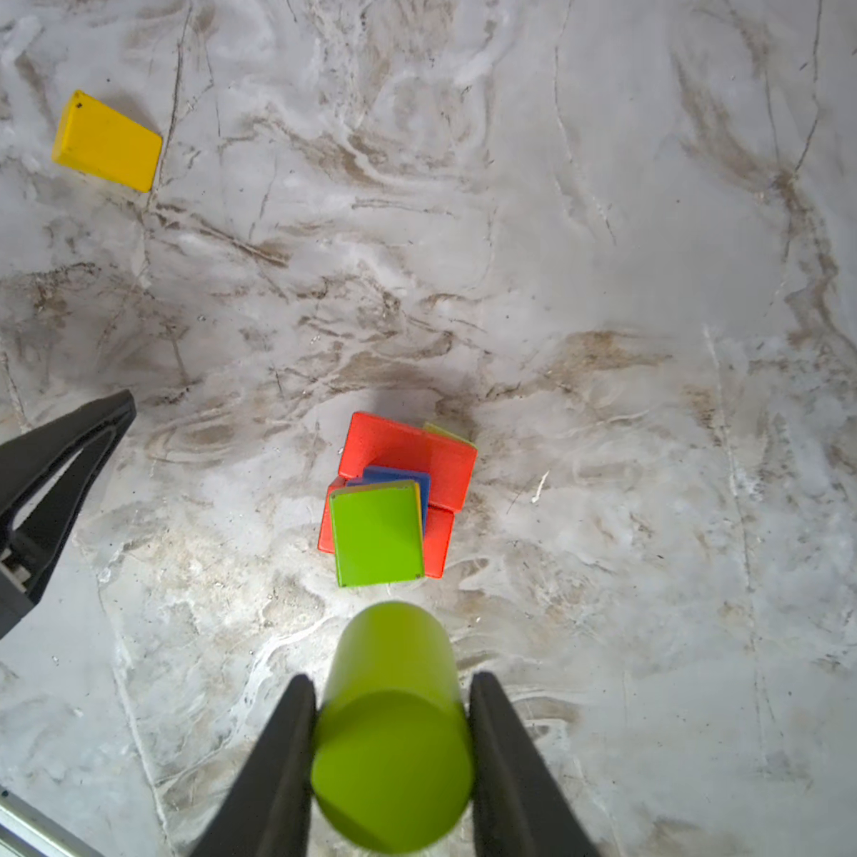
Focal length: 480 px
Query: If a portrait-mode effect kept the foreground crisp and blurred the background, which of the lime green cylinder @ column 391, row 736 or the yellow block @ column 106, row 147 would end up blurrier?
Result: the yellow block
Query: If the picture were rotated 90 degrees clockwise, would the yellow block @ column 106, row 147 appear above or below the lime green cylinder @ column 391, row 736?
Result: above
Query: If y increases upward from the bottom of the image, is the y of the yellow block @ column 106, row 147 minus the y of the lime green cylinder @ column 391, row 736 positive or negative?
Result: positive
Query: From the camera's perspective, is 'to the right of the yellow block @ column 106, row 147' a wrong description of where the lime green cylinder @ column 391, row 736 is?
Result: no
